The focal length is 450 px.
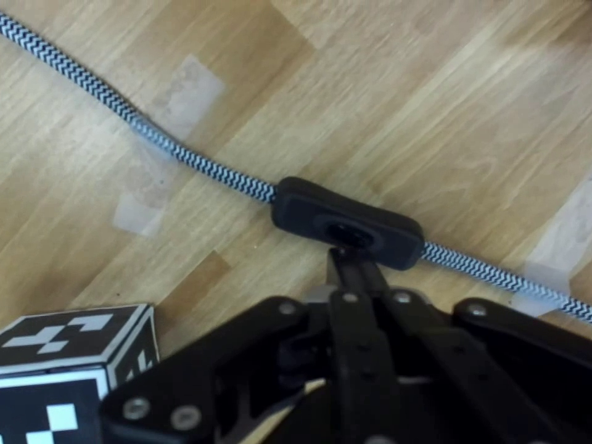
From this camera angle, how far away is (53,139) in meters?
0.17

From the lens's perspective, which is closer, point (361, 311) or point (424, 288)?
point (361, 311)

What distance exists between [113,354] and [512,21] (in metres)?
0.18

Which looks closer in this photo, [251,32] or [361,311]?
[361,311]

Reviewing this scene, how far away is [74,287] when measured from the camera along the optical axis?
0.584 feet

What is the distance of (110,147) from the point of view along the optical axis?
171 millimetres

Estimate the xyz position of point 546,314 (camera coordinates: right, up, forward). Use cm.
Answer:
(10.4, -3.8, 19.4)

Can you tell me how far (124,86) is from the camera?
0.554 feet

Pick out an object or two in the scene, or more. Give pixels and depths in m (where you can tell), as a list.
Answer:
- black inline switch [309,209]: 0.165 m
- black-and-white braided cord [92,82]

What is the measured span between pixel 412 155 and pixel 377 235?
38mm

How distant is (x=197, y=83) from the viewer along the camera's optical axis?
0.17 meters

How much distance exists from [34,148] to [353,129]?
0.12 m

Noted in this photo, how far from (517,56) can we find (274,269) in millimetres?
125

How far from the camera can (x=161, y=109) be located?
0.17 m

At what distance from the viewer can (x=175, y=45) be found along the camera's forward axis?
169 millimetres

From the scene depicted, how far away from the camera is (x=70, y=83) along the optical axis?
0.17 meters

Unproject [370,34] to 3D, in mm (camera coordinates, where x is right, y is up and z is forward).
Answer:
(28, 71, 174)
